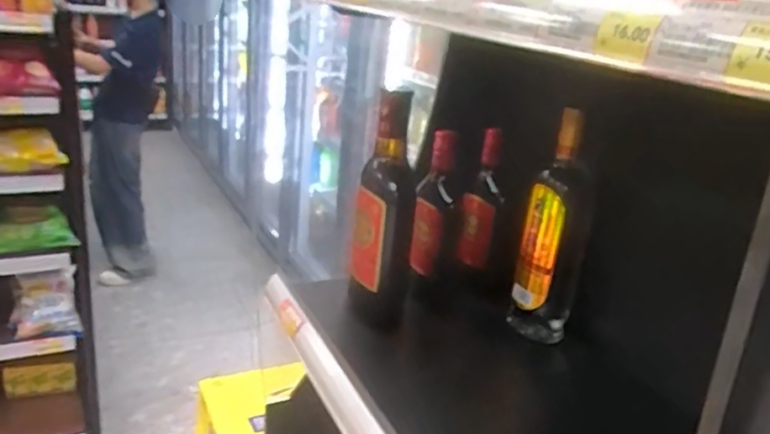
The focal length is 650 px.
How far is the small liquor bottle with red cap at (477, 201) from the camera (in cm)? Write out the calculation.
Edge pixels: (490, 127), (475, 275)
True span ≈ 18.1 cm
Span in the image = √((490 - 475)² + (275 - 127)²) = 149 px
Distance = focal length × true span / span in the image = 650 × 18.1 / 149 = 79.0 cm
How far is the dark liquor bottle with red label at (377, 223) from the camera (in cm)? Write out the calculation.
Edge pixels: (393, 90), (372, 326)
True span ≈ 26.2 cm
Span in the image = √((393 - 372)² + (326 - 90)²) = 237 px
Distance = focal length × true span / span in the image = 650 × 26.2 / 237 = 71.9 cm
